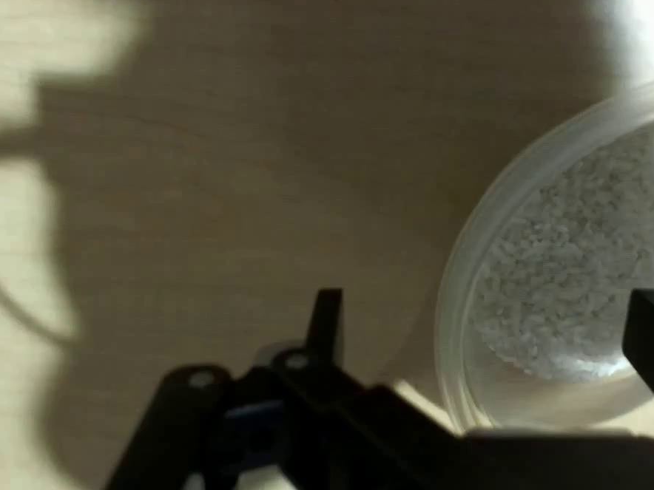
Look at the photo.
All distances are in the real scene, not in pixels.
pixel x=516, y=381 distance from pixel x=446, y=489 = 165mm
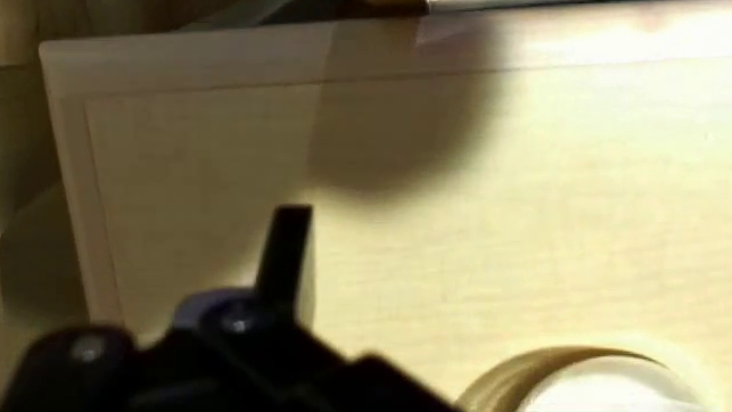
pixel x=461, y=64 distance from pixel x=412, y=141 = 45mm
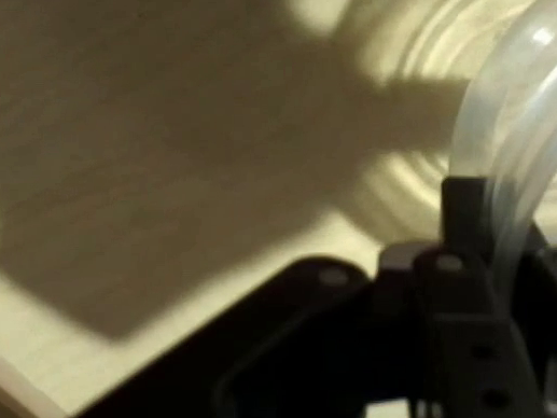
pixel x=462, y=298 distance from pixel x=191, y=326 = 238mm
